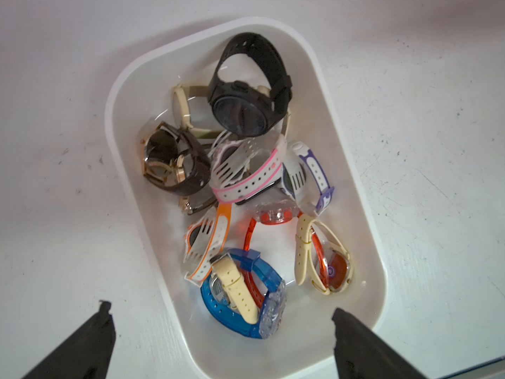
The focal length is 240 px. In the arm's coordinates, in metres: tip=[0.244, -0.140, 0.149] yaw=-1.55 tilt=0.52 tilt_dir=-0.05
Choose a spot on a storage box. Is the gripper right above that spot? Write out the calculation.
Storage box: at (232, 358)
Going straight down, the gripper lands at: (215, 268)
Error right in the image ≈ 0.014 m
Error up in the image ≈ -0.075 m
Image right, in the arm's axes = (cos(yaw), sin(yaw)) = (cos(-1.55), sin(-1.55)) = (0.021, -1.000)
Image up, in the arm's axes = (-sin(yaw), cos(yaw)) = (1.000, 0.021)
Move = error right × image right + error up × image up = 0.014 × (0.021, -1.000) + (-0.075) × (1.000, 0.021) = (-0.075, -0.016) m
Target = tip + move = (0.244, -0.140) + (-0.075, -0.016) = (0.169, -0.156) m
Length of the move = √((-0.075)² + (-0.016)²) = 0.077 m
Lined up (within 0.02 m)? 0.077 ≥ 0.02, so no
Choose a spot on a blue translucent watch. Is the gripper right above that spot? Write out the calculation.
Blue translucent watch: at (227, 317)
Going straight down, the gripper lands at: (215, 268)
Error right in the image ≈ 0.011 m
Error up in the image ≈ -0.047 m
Image right, in the arm's axes = (cos(yaw), sin(yaw)) = (cos(-1.55), sin(-1.55)) = (0.021, -1.000)
Image up, in the arm's axes = (-sin(yaw), cos(yaw)) = (1.000, 0.021)
Move = error right × image right + error up × image up = 0.011 × (0.021, -1.000) + (-0.047) × (1.000, 0.021) = (-0.047, -0.012) m
Target = tip + move = (0.244, -0.140) + (-0.047, -0.012) = (0.197, -0.152) m
Length of the move = √((-0.047)² + (-0.012)²) = 0.049 m
Lined up (within 0.02 m)? 0.049 ≥ 0.02, so no
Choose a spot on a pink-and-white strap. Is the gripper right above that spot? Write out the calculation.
Pink-and-white strap: at (248, 182)
Going straight down, the gripper lands at: (215, 268)
Error right in the image ≈ 0.024 m
Error up in the image ≈ 0.062 m
Image right, in the arm's axes = (cos(yaw), sin(yaw)) = (cos(-1.55), sin(-1.55)) = (0.021, -1.000)
Image up, in the arm's axes = (-sin(yaw), cos(yaw)) = (1.000, 0.021)
Move = error right × image right + error up × image up = 0.024 × (0.021, -1.000) + 0.062 × (1.000, 0.021) = (0.063, -0.023) m
Target = tip + move = (0.244, -0.140) + (0.063, -0.023) = (0.307, -0.163) m
Length of the move = √(0.063² + (-0.023)²) = 0.067 m
Lined up (within 0.02 m)? 0.067 ≥ 0.02, so no
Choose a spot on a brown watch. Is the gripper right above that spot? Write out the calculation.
Brown watch: at (174, 163)
Going straight down, the gripper lands at: (215, 268)
Error right in the image ≈ -0.035 m
Error up in the image ≈ 0.079 m
Image right, in the arm's axes = (cos(yaw), sin(yaw)) = (cos(-1.55), sin(-1.55)) = (0.021, -1.000)
Image up, in the arm's axes = (-sin(yaw), cos(yaw)) = (1.000, 0.021)
Move = error right × image right + error up × image up = -0.035 × (0.021, -1.000) + 0.079 × (1.000, 0.021) = (0.078, 0.037) m
Target = tip + move = (0.244, -0.140) + (0.078, 0.037) = (0.322, -0.103) m
Length of the move = √(0.078² + 0.037²) = 0.086 m
Lined up (within 0.02 m)? 0.086 ≥ 0.02, so no
